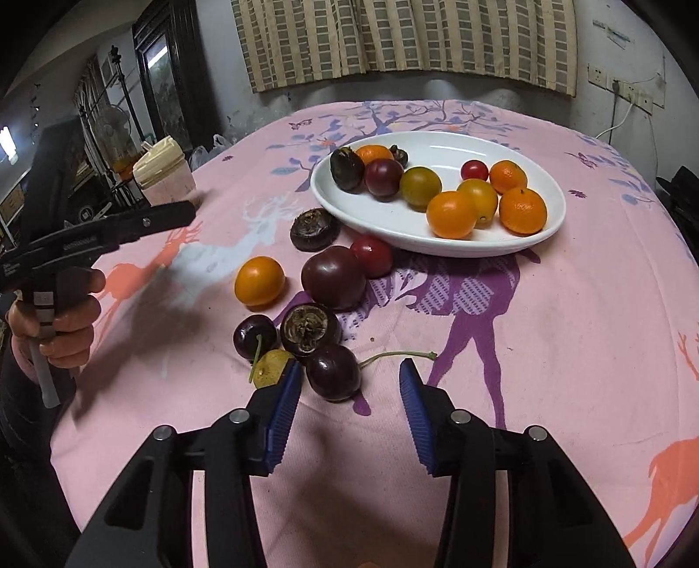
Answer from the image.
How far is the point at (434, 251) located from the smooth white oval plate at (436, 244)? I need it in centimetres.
Roughly 1.3 centimetres.
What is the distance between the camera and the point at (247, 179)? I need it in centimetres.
Roughly 36.4 centimetres.
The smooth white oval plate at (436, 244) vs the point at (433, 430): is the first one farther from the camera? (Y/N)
Y.
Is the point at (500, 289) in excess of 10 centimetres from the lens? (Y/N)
Y.
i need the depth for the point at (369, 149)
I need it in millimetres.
Roughly 251 millimetres.
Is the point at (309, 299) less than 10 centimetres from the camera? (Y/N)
N.
